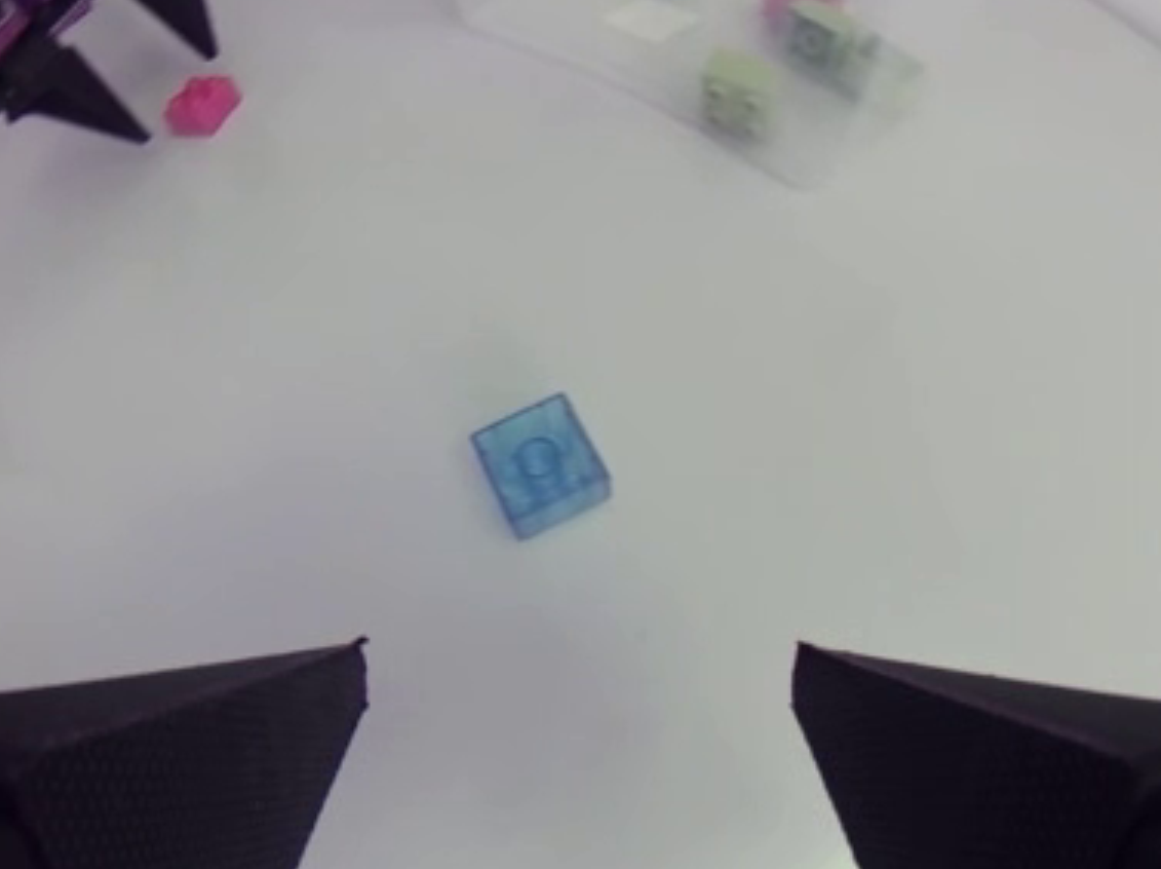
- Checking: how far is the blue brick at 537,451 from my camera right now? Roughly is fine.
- around 21 cm
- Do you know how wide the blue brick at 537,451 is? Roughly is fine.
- around 3 cm
